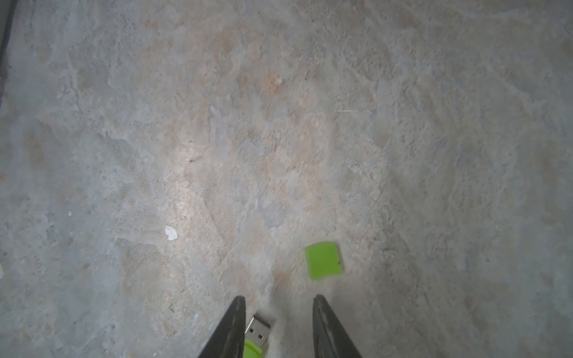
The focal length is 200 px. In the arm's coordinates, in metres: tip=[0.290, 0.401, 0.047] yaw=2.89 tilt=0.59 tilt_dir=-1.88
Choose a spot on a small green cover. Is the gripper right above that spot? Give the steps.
Small green cover: pixel (323, 260)
Where the gripper would land: (277, 283)
Gap right in the image ≈ 0.028 m
Gap up in the image ≈ 0.013 m
Image right, in the arm's axes = (cos(yaw), sin(yaw)) = (cos(2.89), sin(2.89)) = (-0.969, 0.249)
Image up, in the arm's axes = (-sin(yaw), cos(yaw)) = (-0.249, -0.969)
Move = gap right × image right + gap up × image up = 0.028 × (-0.969, 0.249) + 0.013 × (-0.249, -0.969) = (-0.030, -0.006) m
Target = tip + move = (0.290, 0.401) + (-0.030, -0.006) = (0.260, 0.395) m
Length of the move = √((-0.030)² + (-0.006)²) = 0.031 m
Lined up (within 0.02 m)? 0.031 ≥ 0.02, so no
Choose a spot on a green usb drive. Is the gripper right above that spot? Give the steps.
Green usb drive: pixel (257, 330)
Where the gripper would land: (277, 283)
Gap right in the image ≈ -0.011 m
Gap up in the image ≈ -0.025 m
Image right, in the arm's axes = (cos(yaw), sin(yaw)) = (cos(2.89), sin(2.89)) = (-0.969, 0.249)
Image up, in the arm's axes = (-sin(yaw), cos(yaw)) = (-0.249, -0.969)
Move = gap right × image right + gap up × image up = -0.011 × (-0.969, 0.249) + (-0.025) × (-0.249, -0.969) = (0.017, 0.021) m
Target = tip + move = (0.290, 0.401) + (0.017, 0.021) = (0.307, 0.422) m
Length of the move = √(0.017² + 0.021²) = 0.027 m
Lined up (within 0.02 m)? 0.027 ≥ 0.02, so no
